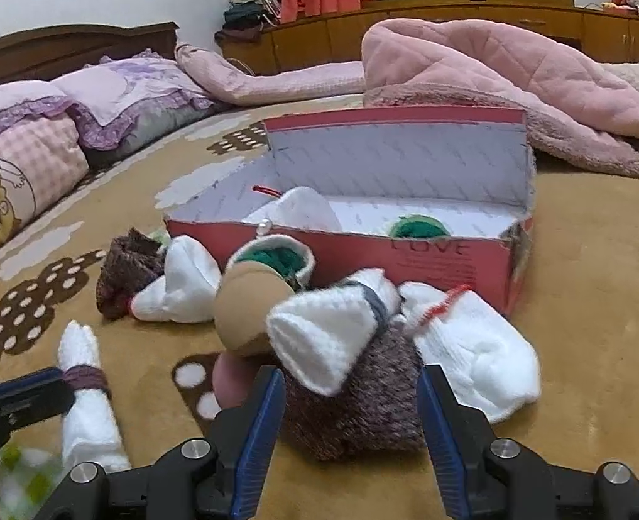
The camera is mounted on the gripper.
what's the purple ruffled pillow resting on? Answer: It's on the bed, near the dark wooden headboard.
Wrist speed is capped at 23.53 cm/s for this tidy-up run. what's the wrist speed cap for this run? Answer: 23.53 cm/s
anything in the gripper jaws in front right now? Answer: No, the jaws in front are open and don't appear to be gripping anything.
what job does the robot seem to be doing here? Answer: It looks like it's sorting rolled-up socks or similar knit items into or out of an open box.
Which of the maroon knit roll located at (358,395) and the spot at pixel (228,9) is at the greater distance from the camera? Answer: The spot at pixel (228,9).
